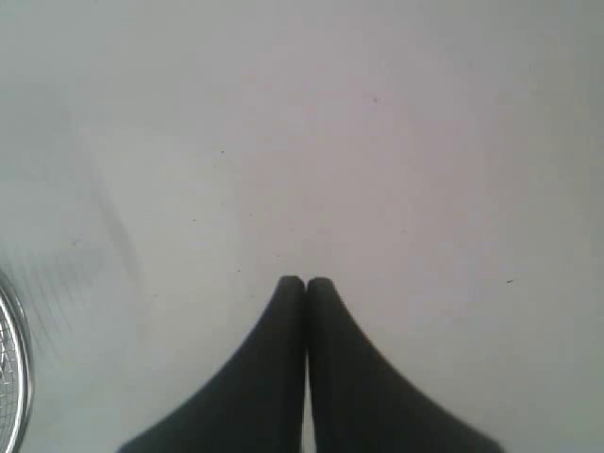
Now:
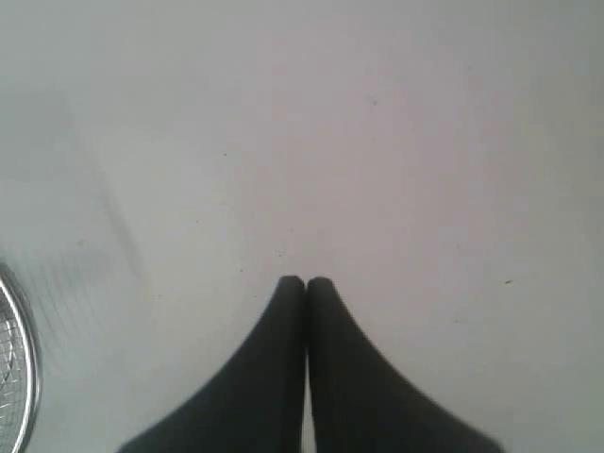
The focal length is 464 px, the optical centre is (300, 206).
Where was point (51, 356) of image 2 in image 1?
[44, 357]
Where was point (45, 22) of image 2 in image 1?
[38, 15]
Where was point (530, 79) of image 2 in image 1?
[533, 78]
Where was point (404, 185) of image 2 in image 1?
[404, 184]
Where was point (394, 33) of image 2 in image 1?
[395, 29]
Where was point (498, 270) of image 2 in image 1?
[499, 271]
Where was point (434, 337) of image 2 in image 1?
[434, 338]
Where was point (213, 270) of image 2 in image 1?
[210, 270]
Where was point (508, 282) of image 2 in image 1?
[508, 283]
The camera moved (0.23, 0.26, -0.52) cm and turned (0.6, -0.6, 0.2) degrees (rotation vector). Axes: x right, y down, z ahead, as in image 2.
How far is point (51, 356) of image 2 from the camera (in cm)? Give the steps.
Match in image 1: (44, 357)
Lens distortion: small
With the camera's turn undone = (44, 357) rotated by (-0.6, 0.6, -0.2) degrees = (50, 362)
Parallax in y = 362 − 356 = 6 px, too small to triangulate
Depth ≈ 31.0 cm
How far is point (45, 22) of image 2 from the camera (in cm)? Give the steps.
Match in image 1: (38, 15)
Lens distortion: small
With the camera's turn undone = (38, 15) rotated by (-0.6, 0.6, -0.2) degrees = (45, 23)
Parallax in y = 23 − 22 = 1 px, too small to triangulate
Depth ≈ 31.1 cm
